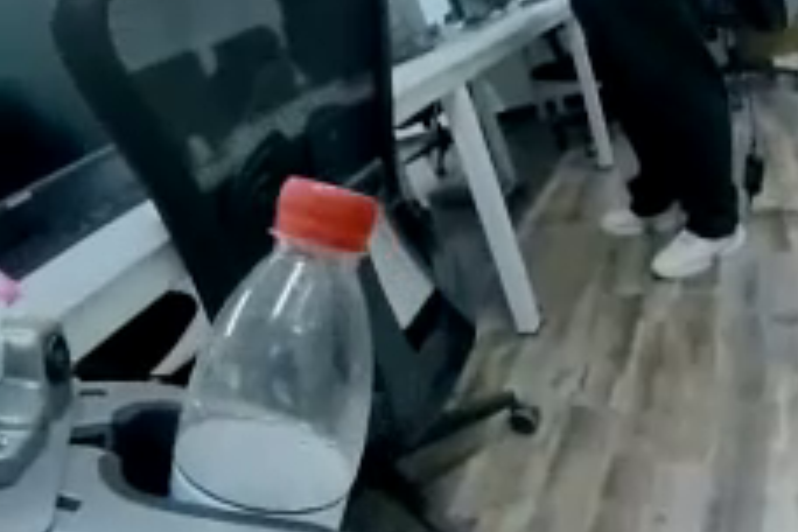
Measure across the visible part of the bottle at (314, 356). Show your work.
Real span ~ 5.0 cm
Endpoints: (210, 325), (371, 373)
Span in pixels = sqrt((371 - 210)**2 + (373 - 325)**2) = 168 px
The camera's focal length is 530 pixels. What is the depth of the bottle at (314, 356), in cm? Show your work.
Distance = focal length * real span / span in pixels = 530 * 5.0 / 168 = 15.8 cm
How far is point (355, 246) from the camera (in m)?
0.152
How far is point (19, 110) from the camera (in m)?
0.775
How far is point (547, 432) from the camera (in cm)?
112.0
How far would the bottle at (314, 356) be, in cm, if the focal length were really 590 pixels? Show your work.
Distance = focal length * real span / span in pixels = 590 * 5.0 / 168 = 17.6 cm
